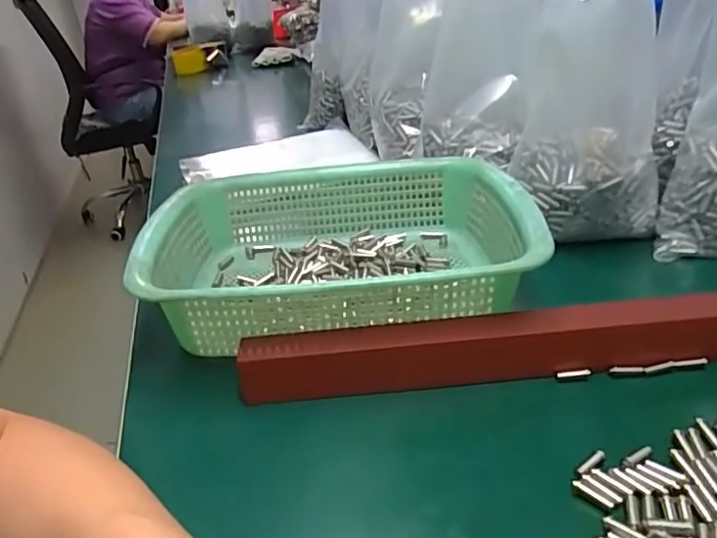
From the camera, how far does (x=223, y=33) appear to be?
5.484ft

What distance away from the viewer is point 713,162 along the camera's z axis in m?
0.48

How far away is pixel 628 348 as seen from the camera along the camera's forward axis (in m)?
0.38

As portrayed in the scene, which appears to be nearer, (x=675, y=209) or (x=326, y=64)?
(x=675, y=209)

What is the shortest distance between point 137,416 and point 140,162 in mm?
2274

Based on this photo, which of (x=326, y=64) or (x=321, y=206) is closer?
(x=321, y=206)

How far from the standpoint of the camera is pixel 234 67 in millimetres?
1490

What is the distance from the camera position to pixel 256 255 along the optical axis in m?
0.54

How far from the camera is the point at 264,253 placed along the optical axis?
0.54m

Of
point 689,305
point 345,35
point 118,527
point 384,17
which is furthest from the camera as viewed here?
point 345,35

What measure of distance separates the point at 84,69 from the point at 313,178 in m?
2.14

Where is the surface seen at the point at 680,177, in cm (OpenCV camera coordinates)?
(28.2, -8.0, 50.8)

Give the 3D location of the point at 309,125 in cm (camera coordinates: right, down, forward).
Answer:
(-8.5, -24.4, 95.3)

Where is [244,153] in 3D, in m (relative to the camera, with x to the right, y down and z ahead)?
(-0.162, -0.164, 0.791)

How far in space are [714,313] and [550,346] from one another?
107 millimetres

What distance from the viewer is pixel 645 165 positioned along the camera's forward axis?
0.50 meters

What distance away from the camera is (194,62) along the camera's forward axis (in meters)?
1.44

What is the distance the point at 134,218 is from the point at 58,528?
7.609 ft

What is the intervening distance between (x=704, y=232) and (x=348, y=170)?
314 mm

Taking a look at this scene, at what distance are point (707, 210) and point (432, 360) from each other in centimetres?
28.9

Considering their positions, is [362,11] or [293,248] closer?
[293,248]

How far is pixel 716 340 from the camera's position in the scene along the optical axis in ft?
1.25

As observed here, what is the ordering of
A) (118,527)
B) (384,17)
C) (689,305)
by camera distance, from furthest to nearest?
1. (384,17)
2. (689,305)
3. (118,527)
